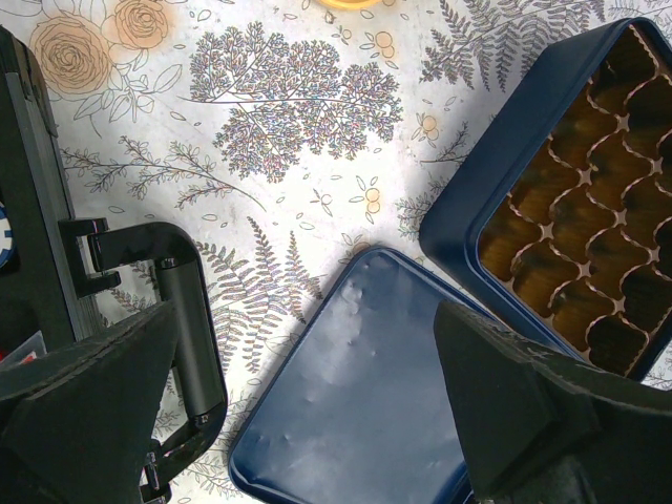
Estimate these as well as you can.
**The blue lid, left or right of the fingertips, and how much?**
right 26 mm

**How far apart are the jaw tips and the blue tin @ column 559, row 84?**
229 mm

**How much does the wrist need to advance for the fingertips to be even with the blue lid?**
25 mm

